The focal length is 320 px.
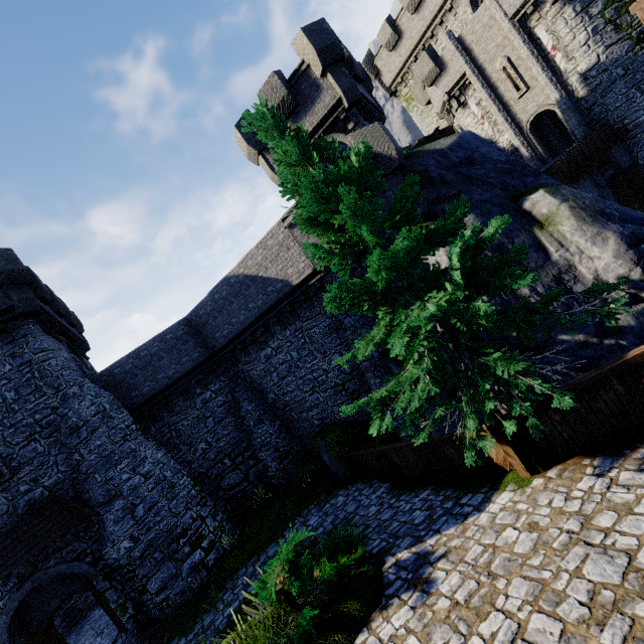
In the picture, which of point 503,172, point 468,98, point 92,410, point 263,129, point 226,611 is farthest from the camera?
point 468,98

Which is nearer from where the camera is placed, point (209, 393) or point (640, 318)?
point (640, 318)

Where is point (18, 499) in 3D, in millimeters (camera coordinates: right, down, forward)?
(-12160, 7119, 12906)

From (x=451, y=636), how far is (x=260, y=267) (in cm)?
1323

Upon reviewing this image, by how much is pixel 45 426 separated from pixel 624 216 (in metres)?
22.8

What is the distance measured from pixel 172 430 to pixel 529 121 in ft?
96.4

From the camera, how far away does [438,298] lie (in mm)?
6379

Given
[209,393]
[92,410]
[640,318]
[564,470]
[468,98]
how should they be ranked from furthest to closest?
[468,98] > [209,393] > [92,410] > [640,318] > [564,470]

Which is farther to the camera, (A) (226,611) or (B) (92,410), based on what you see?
(B) (92,410)

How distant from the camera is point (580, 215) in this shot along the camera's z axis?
10102 mm

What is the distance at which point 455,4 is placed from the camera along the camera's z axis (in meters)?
24.1

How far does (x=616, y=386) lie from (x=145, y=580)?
17.3 meters

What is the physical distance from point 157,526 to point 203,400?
6105 mm

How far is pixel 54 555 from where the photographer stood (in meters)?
12.9

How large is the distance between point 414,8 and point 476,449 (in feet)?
109

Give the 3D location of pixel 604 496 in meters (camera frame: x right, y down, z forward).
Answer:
(4.23, 2.61, 4.82)

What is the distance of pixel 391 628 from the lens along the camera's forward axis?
4.65 metres

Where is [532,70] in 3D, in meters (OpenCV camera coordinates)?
(12.90, -15.36, 19.70)

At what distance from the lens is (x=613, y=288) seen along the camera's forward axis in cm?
623

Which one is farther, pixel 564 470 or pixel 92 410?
pixel 92 410

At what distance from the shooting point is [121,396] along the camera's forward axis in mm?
16766

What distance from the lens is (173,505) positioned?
1411cm

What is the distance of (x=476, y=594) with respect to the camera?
14.6 feet
